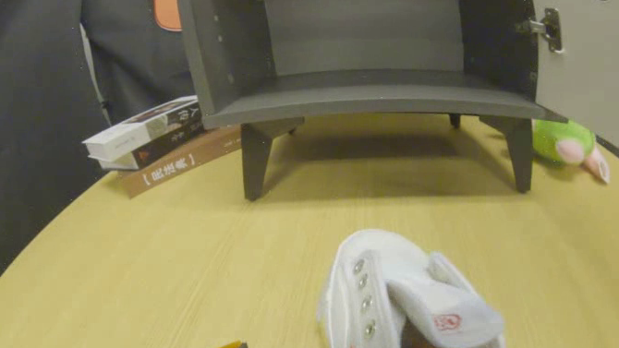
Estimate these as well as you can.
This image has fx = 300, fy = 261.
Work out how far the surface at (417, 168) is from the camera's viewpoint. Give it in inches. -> Somewhere near 15.9 inches.
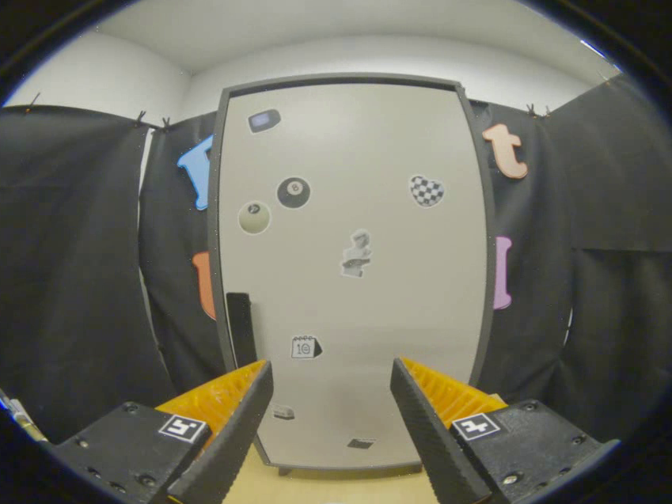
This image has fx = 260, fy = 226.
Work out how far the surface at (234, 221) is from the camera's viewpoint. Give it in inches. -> Somewhere near 12.6 inches.
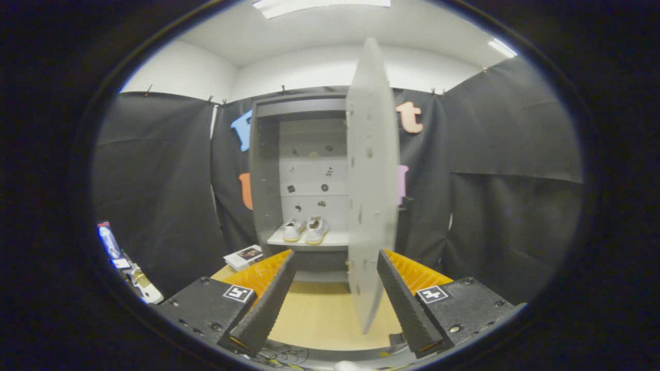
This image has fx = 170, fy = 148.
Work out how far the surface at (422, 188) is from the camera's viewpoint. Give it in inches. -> Somewhere near 42.9 inches.
